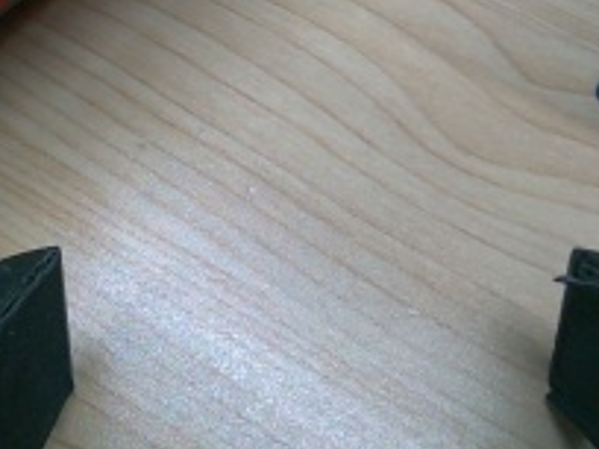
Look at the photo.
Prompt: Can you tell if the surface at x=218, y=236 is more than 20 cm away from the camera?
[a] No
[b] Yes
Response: [a] No

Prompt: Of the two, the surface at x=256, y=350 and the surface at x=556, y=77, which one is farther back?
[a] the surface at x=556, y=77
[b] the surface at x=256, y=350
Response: [a] the surface at x=556, y=77

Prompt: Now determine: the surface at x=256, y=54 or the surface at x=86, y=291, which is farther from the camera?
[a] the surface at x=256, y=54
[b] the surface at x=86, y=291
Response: [a] the surface at x=256, y=54

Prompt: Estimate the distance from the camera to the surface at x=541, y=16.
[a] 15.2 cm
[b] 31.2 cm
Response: [a] 15.2 cm

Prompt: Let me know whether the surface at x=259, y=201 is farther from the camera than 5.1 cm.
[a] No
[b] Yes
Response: [b] Yes

